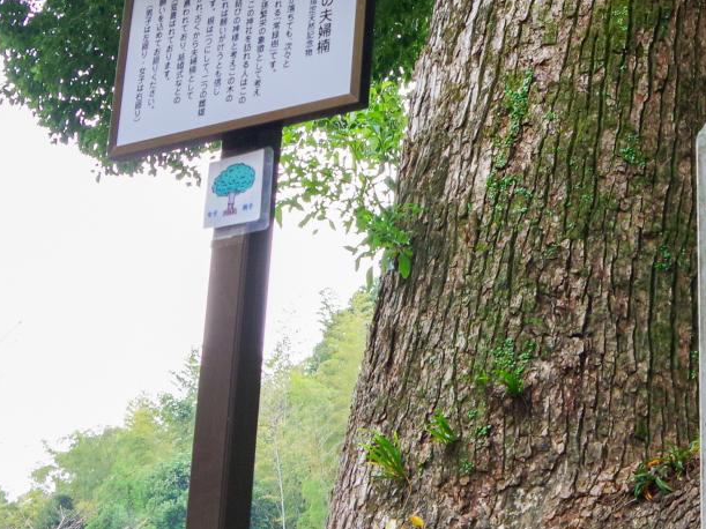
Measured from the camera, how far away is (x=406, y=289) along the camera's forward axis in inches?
194

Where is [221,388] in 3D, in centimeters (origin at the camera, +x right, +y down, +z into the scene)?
(-28, 27, 314)

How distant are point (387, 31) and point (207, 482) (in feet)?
25.2

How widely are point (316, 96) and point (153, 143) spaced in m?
0.47

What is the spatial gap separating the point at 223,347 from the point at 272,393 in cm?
3792

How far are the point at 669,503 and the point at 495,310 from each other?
0.87 meters

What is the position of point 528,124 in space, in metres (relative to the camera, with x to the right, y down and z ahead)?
(0.61, -0.48, 5.01)

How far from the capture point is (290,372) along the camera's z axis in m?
42.7

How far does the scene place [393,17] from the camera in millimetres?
10341

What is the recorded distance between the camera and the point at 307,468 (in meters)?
38.0

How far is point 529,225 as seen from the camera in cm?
479

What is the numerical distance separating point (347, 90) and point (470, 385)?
150 cm

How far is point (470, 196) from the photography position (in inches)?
194

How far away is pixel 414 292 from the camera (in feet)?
16.0

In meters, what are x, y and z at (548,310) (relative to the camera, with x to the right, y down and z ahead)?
(0.63, 0.15, 4.63)

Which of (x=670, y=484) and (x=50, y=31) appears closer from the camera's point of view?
(x=670, y=484)

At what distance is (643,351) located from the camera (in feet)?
14.9

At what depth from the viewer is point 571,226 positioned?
4773 mm

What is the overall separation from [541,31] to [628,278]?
105cm

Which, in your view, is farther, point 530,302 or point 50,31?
point 50,31
